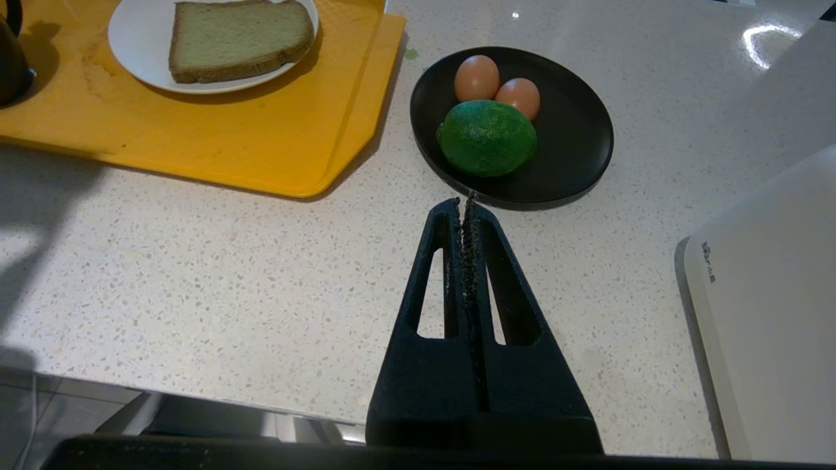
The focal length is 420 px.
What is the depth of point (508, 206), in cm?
38.5
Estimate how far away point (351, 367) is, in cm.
30.6
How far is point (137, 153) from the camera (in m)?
0.369
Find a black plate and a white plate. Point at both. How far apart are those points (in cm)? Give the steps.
Black plate: at (581, 138), depth ≈ 41.8 cm
White plate: at (133, 40), depth ≈ 41.2 cm
Difference in the image plane ≈ 45.4 cm
Depth difference = 41.8 − 41.2 = 0.6 cm
Total distance = √(difference in the image plane² + depth difference²) = √(45.4² + 0.6²) = 45.4 cm
